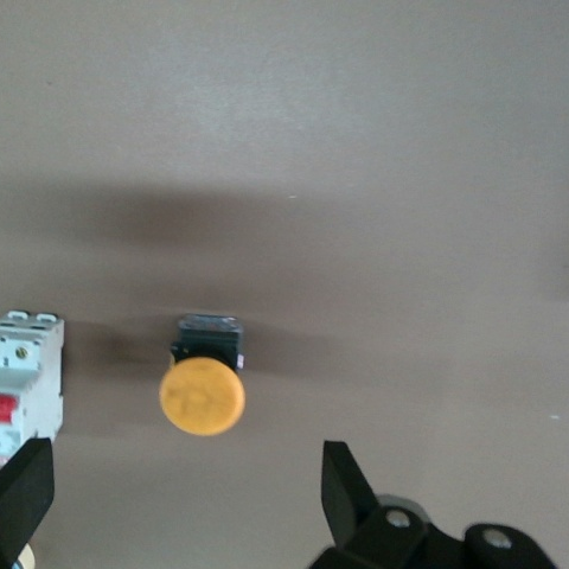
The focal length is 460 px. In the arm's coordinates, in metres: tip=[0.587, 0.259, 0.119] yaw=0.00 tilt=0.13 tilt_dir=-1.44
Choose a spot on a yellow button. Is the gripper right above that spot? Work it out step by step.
Yellow button: pixel (202, 394)
Going straight down, the gripper lands at: (195, 392)
Offset right in the image ≈ 0.003 m
Offset up in the image ≈ -0.001 m
Image right, in the arm's axes = (cos(yaw), sin(yaw)) = (cos(0.00), sin(0.00)) = (1.000, 0.000)
Image up, in the arm's axes = (-sin(yaw), cos(yaw)) = (0.000, 1.000)
Move = offset right * image right + offset up * image up = 0.003 * (1.000, 0.000) + (-0.001) * (0.000, 1.000) = (0.003, -0.001) m
New position = tip + move = (0.587, 0.259) + (0.003, -0.001) = (0.590, 0.258) m
Distance to move = sqrt(0.003^2 + (-0.001)^2) = 0.003 m
Lined up (within 0.02 m)? 0.003 < 0.02, so yes
